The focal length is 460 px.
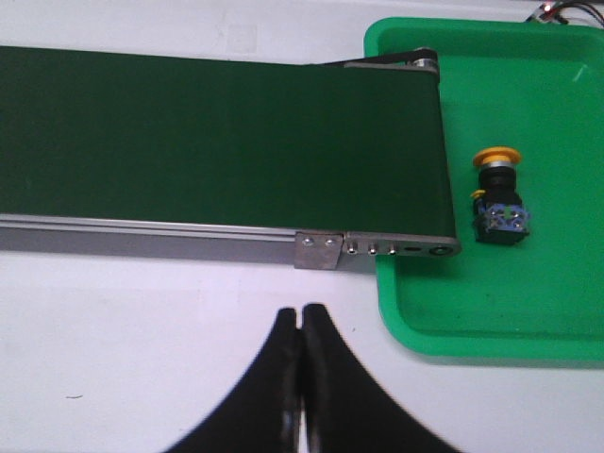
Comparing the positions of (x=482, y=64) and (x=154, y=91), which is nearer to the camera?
(x=154, y=91)

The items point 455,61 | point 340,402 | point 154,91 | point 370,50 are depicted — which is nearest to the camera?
point 340,402

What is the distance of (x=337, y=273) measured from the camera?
0.369 metres

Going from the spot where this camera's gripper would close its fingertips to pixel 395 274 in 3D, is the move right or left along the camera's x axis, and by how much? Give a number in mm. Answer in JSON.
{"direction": "right", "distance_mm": 68}

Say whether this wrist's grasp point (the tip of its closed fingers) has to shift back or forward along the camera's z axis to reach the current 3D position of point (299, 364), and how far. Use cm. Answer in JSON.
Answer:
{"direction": "back", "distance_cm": 3.1}

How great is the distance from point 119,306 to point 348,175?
0.643ft

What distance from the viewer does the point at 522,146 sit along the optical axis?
0.430 meters

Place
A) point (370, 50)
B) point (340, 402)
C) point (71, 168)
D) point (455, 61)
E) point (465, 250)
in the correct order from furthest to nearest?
1. point (455, 61)
2. point (370, 50)
3. point (465, 250)
4. point (71, 168)
5. point (340, 402)

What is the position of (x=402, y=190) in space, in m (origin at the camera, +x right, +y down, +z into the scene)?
(0.073, -0.018, 0.328)

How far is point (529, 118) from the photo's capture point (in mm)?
445

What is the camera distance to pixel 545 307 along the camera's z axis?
1.191ft

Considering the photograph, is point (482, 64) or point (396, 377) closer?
point (396, 377)

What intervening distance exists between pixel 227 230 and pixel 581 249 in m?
0.291

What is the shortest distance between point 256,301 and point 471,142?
244mm

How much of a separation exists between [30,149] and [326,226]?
0.213m

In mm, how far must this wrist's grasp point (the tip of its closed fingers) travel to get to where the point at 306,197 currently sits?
211

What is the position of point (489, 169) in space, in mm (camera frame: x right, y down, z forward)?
(156, -38, 383)

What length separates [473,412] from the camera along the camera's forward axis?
1.076 ft

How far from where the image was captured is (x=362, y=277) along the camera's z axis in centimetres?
36.8

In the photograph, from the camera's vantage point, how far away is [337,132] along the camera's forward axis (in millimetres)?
347

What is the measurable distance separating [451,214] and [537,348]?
10.8cm

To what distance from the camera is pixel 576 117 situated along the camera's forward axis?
0.448 metres

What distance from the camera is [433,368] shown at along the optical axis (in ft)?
1.114

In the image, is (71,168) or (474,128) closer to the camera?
(71,168)

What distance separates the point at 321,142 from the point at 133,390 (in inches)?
8.60

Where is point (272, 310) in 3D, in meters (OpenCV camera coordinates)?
(-0.020, 0.072, 0.353)

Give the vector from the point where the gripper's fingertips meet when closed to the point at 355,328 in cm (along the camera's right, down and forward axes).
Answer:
(3.9, 5.3, 23.3)
